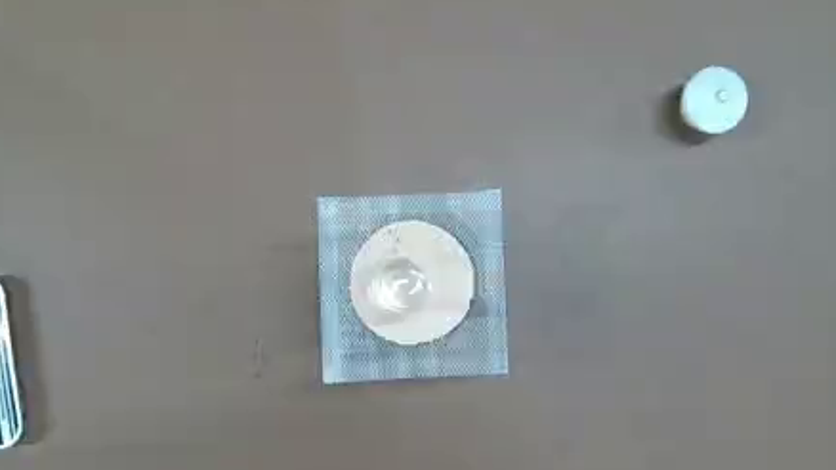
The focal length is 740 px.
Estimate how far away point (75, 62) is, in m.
0.63
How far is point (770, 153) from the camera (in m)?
0.61
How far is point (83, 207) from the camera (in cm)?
63.4
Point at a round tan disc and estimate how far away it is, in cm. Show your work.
Pixel: (411, 274)
Opposite edges: (368, 327), (455, 240)
Size in pixels = sqrt((455 - 368)**2 + (327 - 240)**2) = 123 px
Physical size ~ 8.2 cm
Distance from the camera = focal length * physical size / size in pixels = 740 * 8.2 / 123 = 49.3 cm
